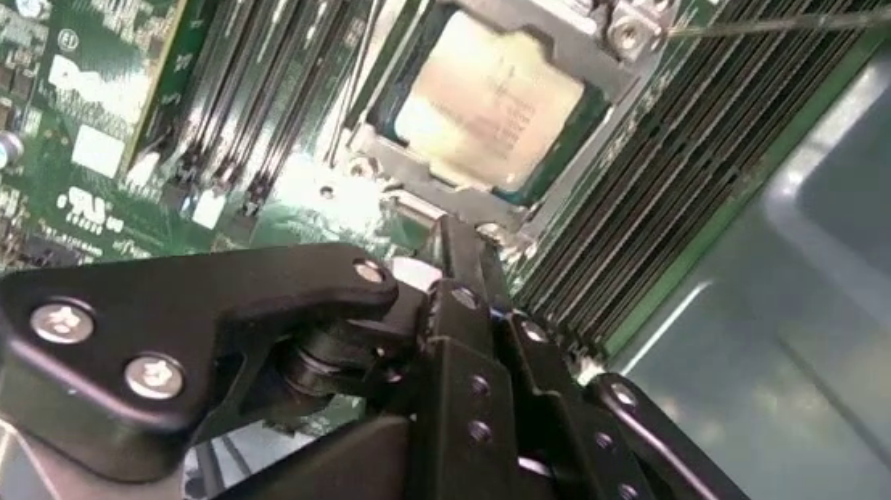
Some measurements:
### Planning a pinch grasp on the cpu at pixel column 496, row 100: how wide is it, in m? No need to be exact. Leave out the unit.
0.04

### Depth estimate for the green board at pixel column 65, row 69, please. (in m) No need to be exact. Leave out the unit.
0.18

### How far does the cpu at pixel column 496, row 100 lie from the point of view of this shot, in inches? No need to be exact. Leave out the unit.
7

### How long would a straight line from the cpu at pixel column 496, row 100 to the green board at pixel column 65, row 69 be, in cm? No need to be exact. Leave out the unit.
12

